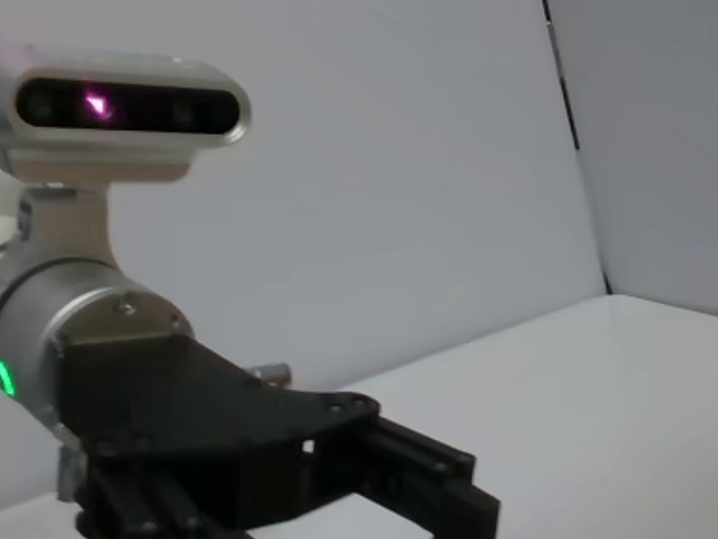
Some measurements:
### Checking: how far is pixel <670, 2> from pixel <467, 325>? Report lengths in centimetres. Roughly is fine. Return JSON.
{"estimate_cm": 30}

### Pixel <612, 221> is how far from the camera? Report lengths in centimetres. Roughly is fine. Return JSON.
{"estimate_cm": 89}

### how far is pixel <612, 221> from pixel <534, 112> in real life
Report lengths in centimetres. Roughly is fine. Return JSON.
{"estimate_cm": 11}

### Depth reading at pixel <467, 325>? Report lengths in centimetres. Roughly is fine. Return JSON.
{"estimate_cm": 90}

